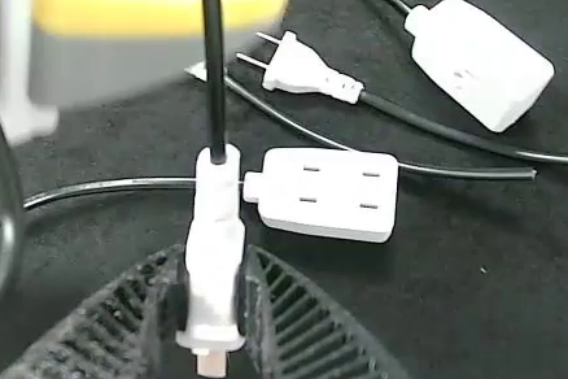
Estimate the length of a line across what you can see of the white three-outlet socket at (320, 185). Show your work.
Real size ≈ 3.2 cm
Edges: (315, 236), (325, 148)
Apparent size = √((325 - 315)² + (236 - 148)²) = 89 px
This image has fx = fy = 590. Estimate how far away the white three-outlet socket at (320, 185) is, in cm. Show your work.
Depth = focal length × real size / apparent size = 590 × 3.2 / 89 = 21.2 cm
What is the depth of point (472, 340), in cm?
21.1
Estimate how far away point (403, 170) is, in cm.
22.9
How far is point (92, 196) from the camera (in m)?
0.241
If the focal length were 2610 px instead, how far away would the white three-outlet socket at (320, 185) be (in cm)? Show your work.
Depth = focal length × real size / apparent size = 2610 × 3.2 / 89 = 93.8 cm
